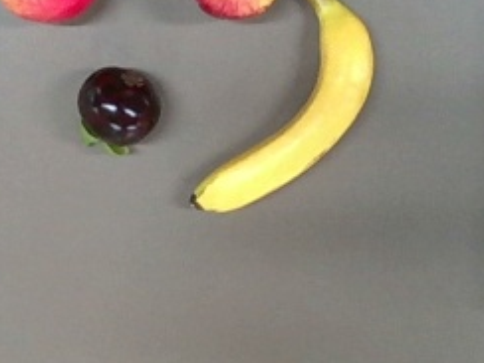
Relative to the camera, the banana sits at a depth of 57.3 cm.
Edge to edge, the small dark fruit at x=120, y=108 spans 5.8 cm.
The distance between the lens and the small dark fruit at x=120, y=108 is 55.2 cm.
